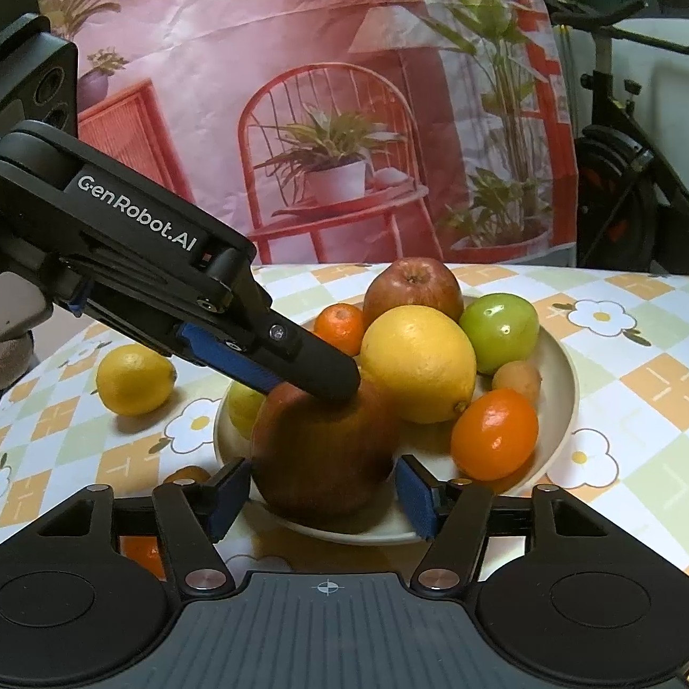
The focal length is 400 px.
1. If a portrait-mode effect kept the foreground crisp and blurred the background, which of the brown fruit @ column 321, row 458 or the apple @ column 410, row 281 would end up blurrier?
the apple
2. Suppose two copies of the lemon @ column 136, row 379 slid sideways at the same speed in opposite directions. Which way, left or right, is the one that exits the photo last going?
right
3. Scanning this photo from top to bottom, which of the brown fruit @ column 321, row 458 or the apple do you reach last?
the brown fruit
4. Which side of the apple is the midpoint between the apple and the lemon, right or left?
left
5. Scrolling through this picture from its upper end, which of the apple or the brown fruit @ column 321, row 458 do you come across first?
the apple
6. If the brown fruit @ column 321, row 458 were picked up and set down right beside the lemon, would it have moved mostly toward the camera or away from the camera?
away from the camera
